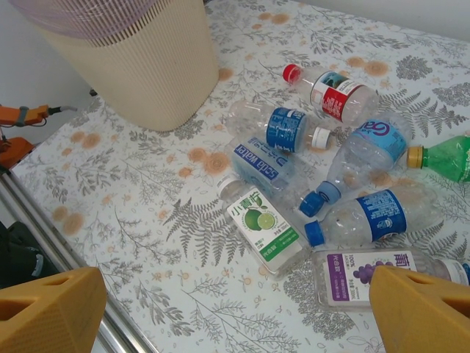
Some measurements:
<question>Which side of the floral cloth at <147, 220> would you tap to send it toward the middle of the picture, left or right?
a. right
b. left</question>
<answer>b</answer>
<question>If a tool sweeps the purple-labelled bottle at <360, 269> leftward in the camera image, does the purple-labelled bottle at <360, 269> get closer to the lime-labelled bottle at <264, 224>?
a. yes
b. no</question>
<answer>a</answer>
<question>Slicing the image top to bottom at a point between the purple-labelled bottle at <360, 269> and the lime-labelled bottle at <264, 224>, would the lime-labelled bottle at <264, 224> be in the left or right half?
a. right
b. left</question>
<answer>b</answer>
